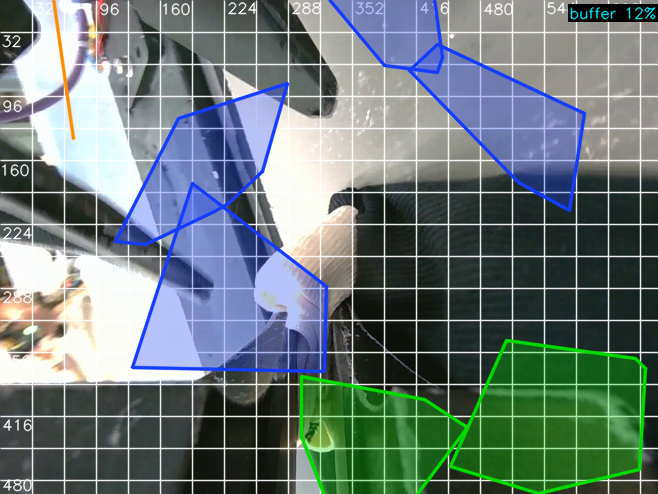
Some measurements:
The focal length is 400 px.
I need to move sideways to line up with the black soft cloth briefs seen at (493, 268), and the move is 0.043 m to the right.
